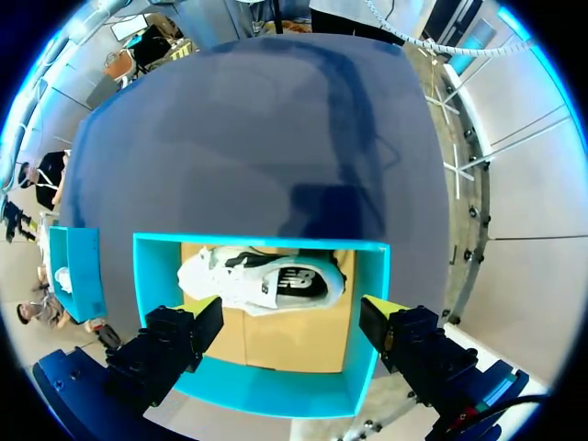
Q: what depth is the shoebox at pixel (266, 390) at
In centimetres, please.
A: Close to 26.6cm.
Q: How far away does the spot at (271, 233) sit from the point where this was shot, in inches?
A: Its depth is about 14.2in.
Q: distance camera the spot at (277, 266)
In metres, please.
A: Roughly 0.258m.
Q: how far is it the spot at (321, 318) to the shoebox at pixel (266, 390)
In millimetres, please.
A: 185mm
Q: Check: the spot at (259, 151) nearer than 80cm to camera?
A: yes
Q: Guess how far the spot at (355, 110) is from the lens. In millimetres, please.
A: The spot at (355, 110) sits about 363mm away.
